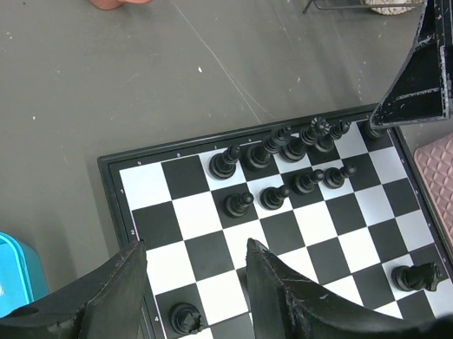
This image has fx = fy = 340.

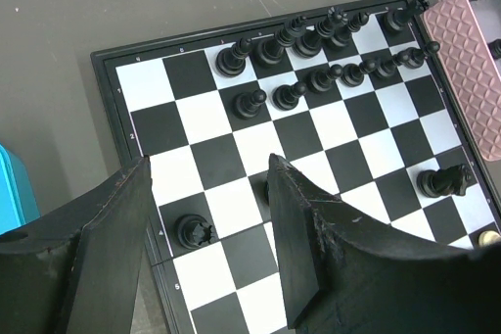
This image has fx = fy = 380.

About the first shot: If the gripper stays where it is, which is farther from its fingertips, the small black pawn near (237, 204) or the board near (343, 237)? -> the board
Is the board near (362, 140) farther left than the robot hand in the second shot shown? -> no
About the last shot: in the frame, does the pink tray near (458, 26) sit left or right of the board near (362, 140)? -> right
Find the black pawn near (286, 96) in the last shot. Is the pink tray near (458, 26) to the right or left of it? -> right
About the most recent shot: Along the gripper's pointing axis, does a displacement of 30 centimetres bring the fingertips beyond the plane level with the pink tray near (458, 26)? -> yes
